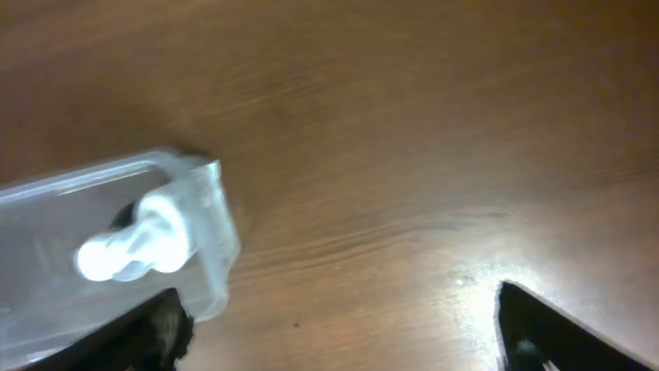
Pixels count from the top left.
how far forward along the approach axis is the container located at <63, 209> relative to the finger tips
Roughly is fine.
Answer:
Counting only the direction the gripper points, the container located at <63, 209> is ahead of the jaw tips by 23 cm.
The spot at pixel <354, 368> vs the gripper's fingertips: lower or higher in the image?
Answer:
In the image, the spot at pixel <354, 368> appears lower than the gripper's fingertips.
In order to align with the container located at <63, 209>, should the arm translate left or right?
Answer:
To line up with the container located at <63, 209>, the gripper must shift left.
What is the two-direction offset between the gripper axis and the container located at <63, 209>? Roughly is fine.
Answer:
In the gripper's own frame, pointing the fingers straight at the container located at <63, 209> calls for a shift of 27 cm to the left and 9 cm down.
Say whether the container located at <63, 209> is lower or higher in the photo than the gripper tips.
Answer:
The container located at <63, 209> is higher in the photo.
